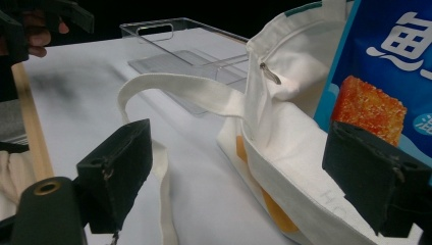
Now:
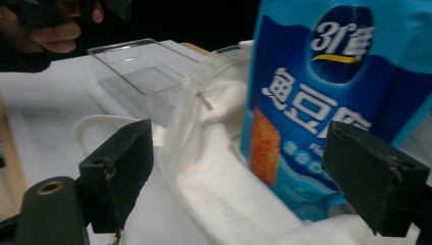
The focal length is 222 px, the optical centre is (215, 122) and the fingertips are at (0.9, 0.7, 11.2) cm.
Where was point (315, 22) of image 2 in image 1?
out of view
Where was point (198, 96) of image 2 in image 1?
[262, 67]
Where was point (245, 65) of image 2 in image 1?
[318, 32]
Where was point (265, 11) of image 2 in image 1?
out of view
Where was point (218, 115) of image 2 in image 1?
[290, 91]
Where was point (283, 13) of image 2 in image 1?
out of view
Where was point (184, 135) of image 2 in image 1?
[259, 108]
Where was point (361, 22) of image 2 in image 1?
out of view
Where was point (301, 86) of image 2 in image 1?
out of view
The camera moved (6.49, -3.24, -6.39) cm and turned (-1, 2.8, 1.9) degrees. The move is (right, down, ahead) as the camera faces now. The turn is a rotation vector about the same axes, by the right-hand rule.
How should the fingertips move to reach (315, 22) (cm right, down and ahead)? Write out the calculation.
In image 1: out of view, so can't triangulate
Depth ~ 19.3 cm
Right of the camera = (x - centre x) * depth / focal length = (315 - 215) * 19.3 / 222 = 8.7 cm
Down from the camera = (y - centre y) * depth / focal length = (22 - 122) * 19.3 / 222 = -8.7 cm
From the fingertips = (right, down, depth) - fingertips = (8.7, -8.7, 19.3) - (0.9, 0.7, 11.2) = (7.8, -9.4, 8.1) cm
Would closing now pinch that exact spot? no
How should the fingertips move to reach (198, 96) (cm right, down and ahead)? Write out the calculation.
In image 1: (262, 67)
Lens distortion: small
Corrected for the turn = (262, 67) rotated by (1, -2.8, -1.9) degrees = (249, 62)
Shift in x = 249 - 198 = 51 px
Pixels from centre = 249 - 215 = 34 px
Depth = (focal length * move right - pixels from centre * move ahead) / shift = (222 * 6.49 - 34 * (-6.39)) / 51 = (1440.78 - (-217.26)) / 51 = 1658.04 / 51 = 32.5 cm
Right of the camera = (x - centre x) * depth / focal length = (198 - 215) * 32.5 / 222 = -2.5 cm
Down from the camera = (y - centre y) * depth / focal length = (96 - 122) * 32.5 / 222 = -3.8 cm
From the fingertips = (right, down, depth) - fingertips = (-2.5, -3.8, 32.5) - (0.9, 0.7, 11.2) = (-3.4, -4.5, 21.3) cm
Would closing now pinch that exact spot? no
